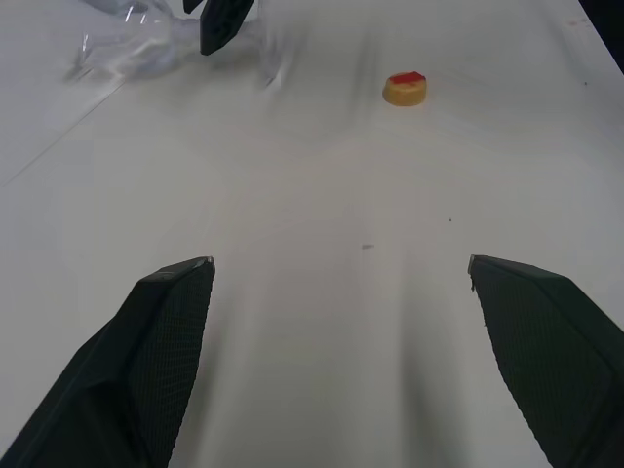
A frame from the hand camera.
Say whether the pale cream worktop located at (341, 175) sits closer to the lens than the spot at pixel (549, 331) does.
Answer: no
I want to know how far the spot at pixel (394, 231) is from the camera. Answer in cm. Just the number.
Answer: 19.5
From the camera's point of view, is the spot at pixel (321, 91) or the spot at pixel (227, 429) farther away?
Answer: spot at pixel (321, 91)
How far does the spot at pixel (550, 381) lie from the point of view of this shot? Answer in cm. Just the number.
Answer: 6.9
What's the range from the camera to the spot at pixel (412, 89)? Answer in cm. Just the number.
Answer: 25.7
